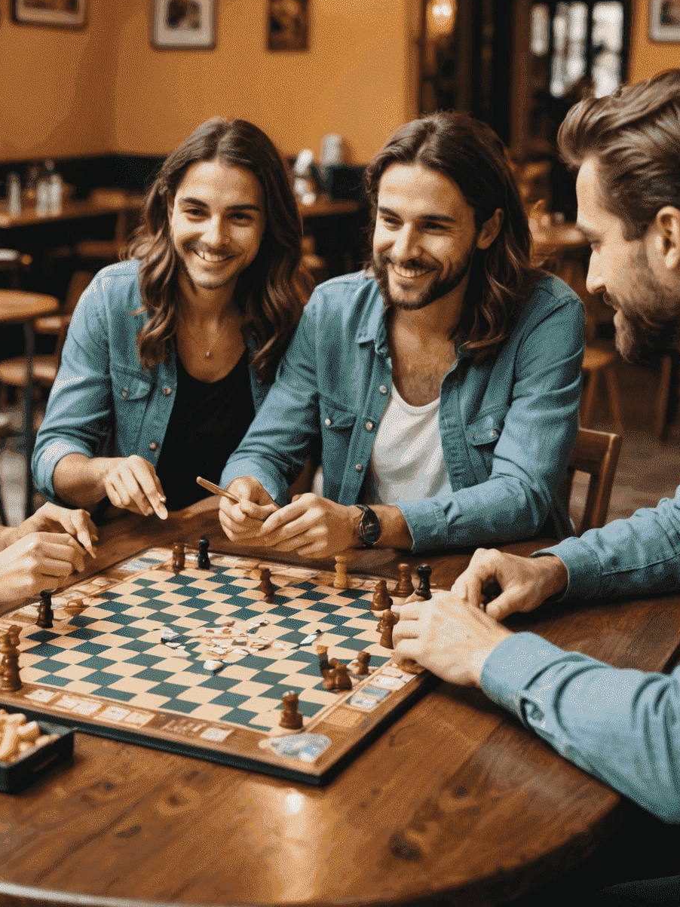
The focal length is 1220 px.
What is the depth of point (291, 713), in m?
1.286
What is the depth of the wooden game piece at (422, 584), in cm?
170.2
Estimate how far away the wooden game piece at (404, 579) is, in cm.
174.8
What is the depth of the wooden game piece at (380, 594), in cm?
167.1
